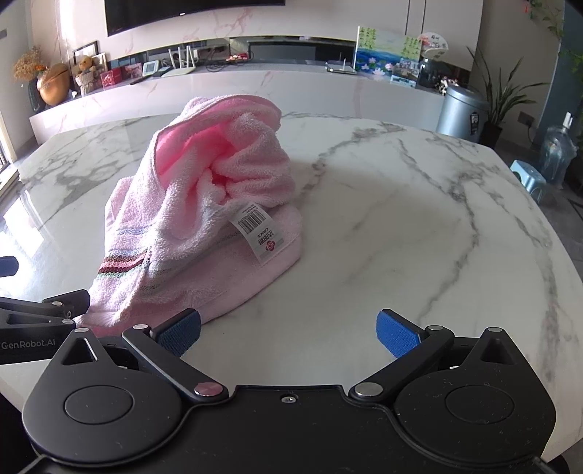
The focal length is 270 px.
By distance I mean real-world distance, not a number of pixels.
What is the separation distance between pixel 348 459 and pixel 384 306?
0.183 m

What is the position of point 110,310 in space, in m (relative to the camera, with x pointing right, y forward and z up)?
(-0.129, 0.162, -0.047)

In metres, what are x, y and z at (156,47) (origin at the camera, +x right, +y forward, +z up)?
(-0.877, 1.293, 1.309)

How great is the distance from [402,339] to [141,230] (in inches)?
8.15

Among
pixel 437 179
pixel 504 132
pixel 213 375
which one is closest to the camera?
pixel 213 375

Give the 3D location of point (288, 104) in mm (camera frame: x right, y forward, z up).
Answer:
(-2, 1362, 772)

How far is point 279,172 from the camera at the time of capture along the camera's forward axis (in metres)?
0.234

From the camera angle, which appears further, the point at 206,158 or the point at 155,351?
the point at 206,158

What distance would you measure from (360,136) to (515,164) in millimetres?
1323

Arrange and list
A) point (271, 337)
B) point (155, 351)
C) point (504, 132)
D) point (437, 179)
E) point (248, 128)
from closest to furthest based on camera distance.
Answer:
point (155, 351) → point (271, 337) → point (248, 128) → point (437, 179) → point (504, 132)

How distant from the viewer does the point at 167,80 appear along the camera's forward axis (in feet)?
4.171

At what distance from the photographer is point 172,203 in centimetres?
18.4

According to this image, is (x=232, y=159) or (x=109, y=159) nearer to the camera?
(x=232, y=159)

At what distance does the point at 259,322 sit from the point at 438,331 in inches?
5.45

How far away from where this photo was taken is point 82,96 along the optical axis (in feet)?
4.455

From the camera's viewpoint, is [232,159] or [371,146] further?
[371,146]

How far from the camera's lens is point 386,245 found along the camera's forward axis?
0.827 feet

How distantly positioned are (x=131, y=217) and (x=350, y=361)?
0.704ft

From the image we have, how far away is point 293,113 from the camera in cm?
48.1

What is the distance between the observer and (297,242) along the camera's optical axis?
239 millimetres

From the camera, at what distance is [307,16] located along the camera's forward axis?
1.152 m

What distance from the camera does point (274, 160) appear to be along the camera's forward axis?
0.776 feet

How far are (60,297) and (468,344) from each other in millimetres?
220
